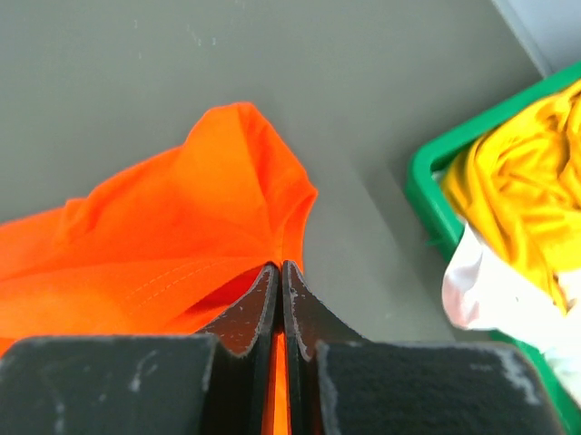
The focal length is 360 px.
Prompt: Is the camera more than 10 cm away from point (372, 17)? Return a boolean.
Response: true

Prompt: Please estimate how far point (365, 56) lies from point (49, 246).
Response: Looks like 29.7 cm.

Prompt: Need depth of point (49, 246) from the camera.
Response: Estimated at 26.3 cm.

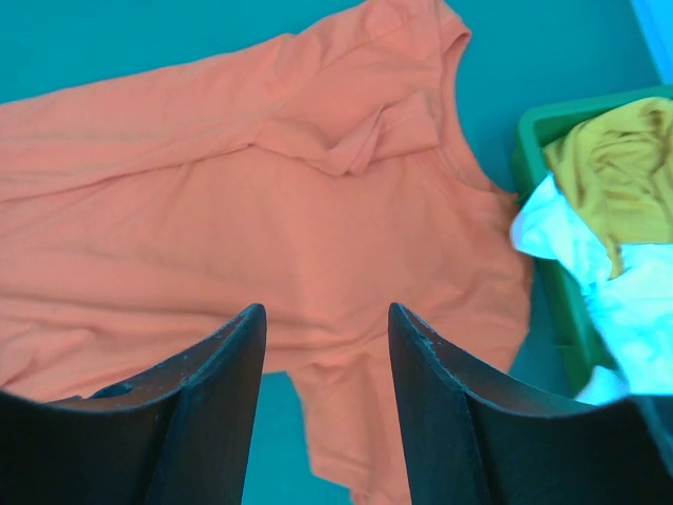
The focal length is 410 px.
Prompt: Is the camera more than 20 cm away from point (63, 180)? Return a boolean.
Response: true

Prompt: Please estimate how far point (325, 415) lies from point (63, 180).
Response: Looks like 31.5 cm.

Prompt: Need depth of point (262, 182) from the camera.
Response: Estimated at 37.7 cm.

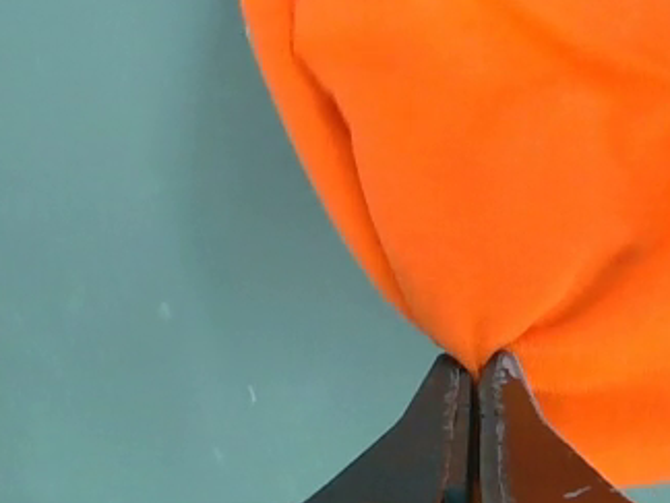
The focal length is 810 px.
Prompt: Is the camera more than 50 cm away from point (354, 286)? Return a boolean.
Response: false

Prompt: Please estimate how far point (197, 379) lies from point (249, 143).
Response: Looks like 8.0 cm.

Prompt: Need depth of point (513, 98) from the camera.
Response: Estimated at 22.9 cm.

